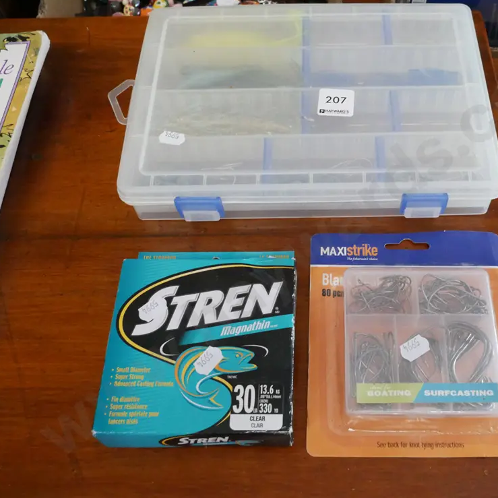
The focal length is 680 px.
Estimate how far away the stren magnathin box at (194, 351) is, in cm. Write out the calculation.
Endpoints: (105, 351), (293, 351)
Real size ≈ 12.2 cm
Size in the image = 293 − 105 = 188 px
Distance = focal length × real size ÷ size in the image = 680 × 12.2 ÷ 188 = 44.1 cm
